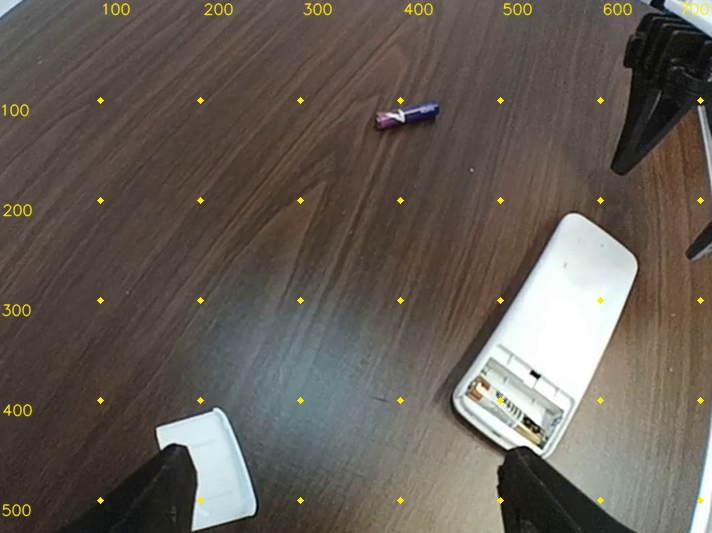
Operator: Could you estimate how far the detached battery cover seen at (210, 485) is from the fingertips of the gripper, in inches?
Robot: 4.2 in
